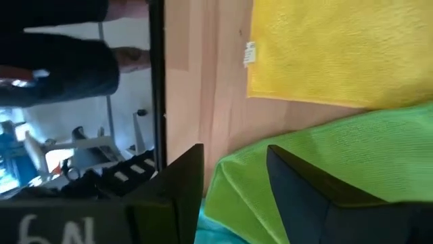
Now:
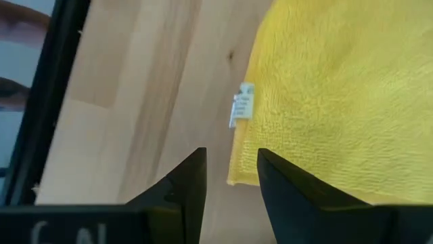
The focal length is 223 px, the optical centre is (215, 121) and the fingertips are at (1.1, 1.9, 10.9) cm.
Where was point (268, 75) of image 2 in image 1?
[262, 35]
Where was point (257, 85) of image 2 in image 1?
[256, 41]
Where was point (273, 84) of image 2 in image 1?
[265, 39]
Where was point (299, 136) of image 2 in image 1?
[282, 69]
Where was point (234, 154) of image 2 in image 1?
[248, 82]
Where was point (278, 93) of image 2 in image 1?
[268, 45]
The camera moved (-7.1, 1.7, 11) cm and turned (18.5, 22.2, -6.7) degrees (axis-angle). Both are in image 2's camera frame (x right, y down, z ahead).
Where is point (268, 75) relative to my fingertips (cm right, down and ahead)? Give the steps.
Same point in image 1: (262, 35)
Lens distortion: small
Without the rotation = (262, 35) rotated by (-18.5, -22.2, 6.7) degrees = (179, 113)
Shift in x = 179 - 268 = -89 px
Pixels from centre = 179 - 215 = -36 px
Depth = (focal length · move right - pixels from centre · move ahead) / shift = (223 · (-7.1) - (-36) · 11) / (-89) = (-1583.3 - (-396)) / (-89) = -1187.3 / (-89) = 13.3 cm
Right of the camera = (x - centre x) · depth / focal length = (268 - 215) · 13.3 / 223 = 3.2 cm
Down from the camera = (y - centre y) · depth / focal length = (75 - 121) · 13.3 / 223 = -2.7 cm
From the fingertips = (right, down, depth) - fingertips = (3.2, -2.7, 13.3) - (1.1, 1.9, 10.9) = (2.1, -4.6, 2.4) cm
Between the fingers? no
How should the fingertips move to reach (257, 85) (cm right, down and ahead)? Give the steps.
Same point in image 1: (256, 41)
Lens distortion: small
Without the rotation = (256, 41) rotated by (-18.5, -22.2, 6.7) degrees = (173, 117)
Shift in x = 173 - 257 = -84 px
Pixels from centre = 173 - 215 = -42 px
Depth = (focal length · move right - pixels from centre · move ahead) / shift = (223 · (-7.1) - (-42) · 11) / (-84) = (-1583.3 - (-462)) / (-84) = -1121.3 / (-84) = 13.3 cm
Right of the camera = (x - centre x) · depth / focal length = (257 - 215) · 13.3 / 223 = 2.5 cm
Down from the camera = (y - centre y) · depth / focal length = (85 - 121) · 13.3 / 223 = -2.1 cm
From the fingertips = (right, down, depth) - fingertips = (2.5, -2.1, 13.3) - (1.1, 1.9, 10.9) = (1.4, -4.0, 2.4) cm
Between the fingers? no
